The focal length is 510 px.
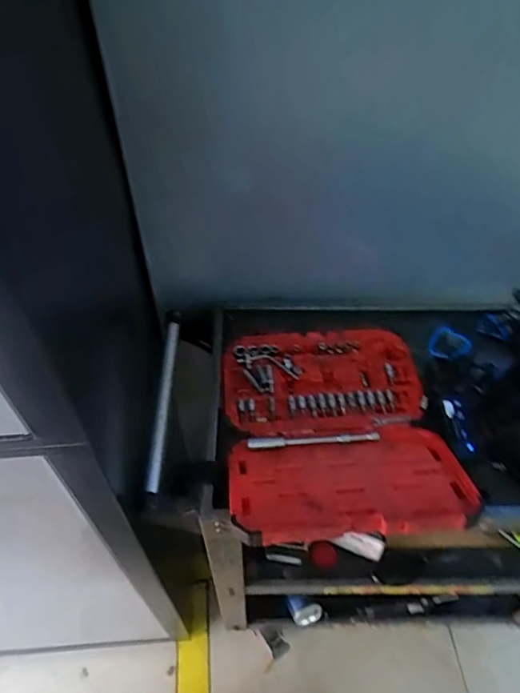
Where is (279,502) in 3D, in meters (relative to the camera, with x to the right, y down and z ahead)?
(0.024, 0.189, 0.614)

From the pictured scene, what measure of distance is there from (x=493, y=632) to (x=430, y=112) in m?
1.234

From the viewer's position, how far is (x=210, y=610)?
126.3 centimetres

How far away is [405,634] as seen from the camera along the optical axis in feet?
4.079

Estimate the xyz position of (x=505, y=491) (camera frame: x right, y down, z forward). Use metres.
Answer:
(0.342, 0.202, 0.709)

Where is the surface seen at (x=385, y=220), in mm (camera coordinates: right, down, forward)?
(201, -202, 817)

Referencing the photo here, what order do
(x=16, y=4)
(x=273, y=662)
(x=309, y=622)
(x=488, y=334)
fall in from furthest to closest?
(x=273, y=662) → (x=309, y=622) → (x=488, y=334) → (x=16, y=4)

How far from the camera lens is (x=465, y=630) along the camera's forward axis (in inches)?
48.65

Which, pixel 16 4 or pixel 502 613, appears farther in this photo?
pixel 502 613

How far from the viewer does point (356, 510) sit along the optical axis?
59.4 cm

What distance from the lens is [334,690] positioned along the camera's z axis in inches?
47.27

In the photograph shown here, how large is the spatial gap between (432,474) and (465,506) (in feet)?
0.171

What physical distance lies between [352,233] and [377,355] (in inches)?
8.11

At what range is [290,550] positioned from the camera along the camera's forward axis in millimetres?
925

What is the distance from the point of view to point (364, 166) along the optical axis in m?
0.773

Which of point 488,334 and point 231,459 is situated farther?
point 488,334

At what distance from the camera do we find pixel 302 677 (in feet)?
3.980

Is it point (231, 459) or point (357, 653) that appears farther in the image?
point (357, 653)

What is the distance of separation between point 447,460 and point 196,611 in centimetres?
87.2

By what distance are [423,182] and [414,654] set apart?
42.96 inches

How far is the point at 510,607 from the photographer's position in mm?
1134

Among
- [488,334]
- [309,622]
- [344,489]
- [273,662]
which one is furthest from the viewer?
[273,662]

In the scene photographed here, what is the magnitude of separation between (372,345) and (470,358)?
0.159 metres
